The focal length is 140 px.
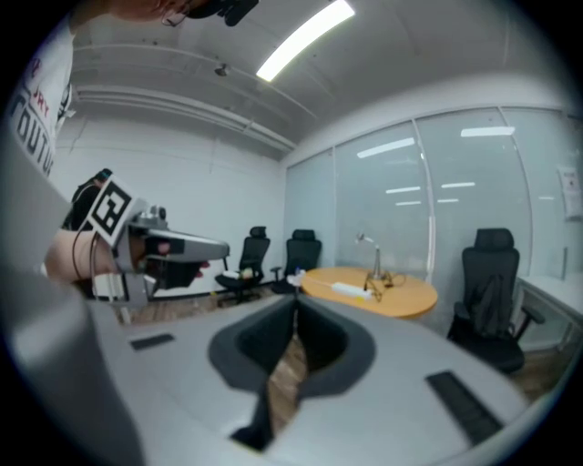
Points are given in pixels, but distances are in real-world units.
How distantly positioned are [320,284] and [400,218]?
107.2 cm

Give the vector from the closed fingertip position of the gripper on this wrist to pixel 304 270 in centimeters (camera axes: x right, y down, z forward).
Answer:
(14.5, 50.8, 171.3)

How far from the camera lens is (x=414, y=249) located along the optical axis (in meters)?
1.07

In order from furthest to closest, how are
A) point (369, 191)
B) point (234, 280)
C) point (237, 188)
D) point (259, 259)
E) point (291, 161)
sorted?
point (291, 161) > point (237, 188) > point (259, 259) > point (234, 280) > point (369, 191)

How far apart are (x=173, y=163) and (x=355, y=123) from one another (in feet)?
9.05

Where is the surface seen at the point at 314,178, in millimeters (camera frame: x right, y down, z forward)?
(321, -818, 2098)

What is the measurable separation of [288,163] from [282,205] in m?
0.87

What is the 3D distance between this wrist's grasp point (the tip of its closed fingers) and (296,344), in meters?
1.44

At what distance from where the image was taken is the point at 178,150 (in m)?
1.58

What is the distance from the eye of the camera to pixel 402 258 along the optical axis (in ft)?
3.79

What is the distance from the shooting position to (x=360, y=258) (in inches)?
59.11

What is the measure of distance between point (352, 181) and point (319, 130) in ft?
4.07

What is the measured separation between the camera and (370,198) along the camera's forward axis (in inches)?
56.80

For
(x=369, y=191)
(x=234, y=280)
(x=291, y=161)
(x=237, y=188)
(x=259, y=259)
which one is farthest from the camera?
(x=291, y=161)

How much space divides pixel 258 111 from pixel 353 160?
230.4 cm

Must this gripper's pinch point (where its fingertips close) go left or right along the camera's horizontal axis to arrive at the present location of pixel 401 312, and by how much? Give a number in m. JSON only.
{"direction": "right", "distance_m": 0.481}

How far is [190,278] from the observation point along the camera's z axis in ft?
0.50

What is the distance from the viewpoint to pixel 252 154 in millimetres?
2401

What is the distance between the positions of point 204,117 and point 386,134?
255.6 cm

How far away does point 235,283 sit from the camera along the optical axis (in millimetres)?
1560

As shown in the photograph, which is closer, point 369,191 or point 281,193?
point 369,191

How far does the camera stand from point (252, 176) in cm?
238.9

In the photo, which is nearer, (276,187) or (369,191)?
(369,191)

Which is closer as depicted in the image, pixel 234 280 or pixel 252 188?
pixel 234 280

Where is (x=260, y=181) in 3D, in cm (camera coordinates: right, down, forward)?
(-65.7, -92.0, 247.5)

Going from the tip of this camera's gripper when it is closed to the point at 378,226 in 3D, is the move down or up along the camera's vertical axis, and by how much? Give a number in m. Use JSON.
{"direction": "up", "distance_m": 0.093}

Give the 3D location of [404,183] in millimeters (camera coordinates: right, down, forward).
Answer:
(1143, -482, 1152)
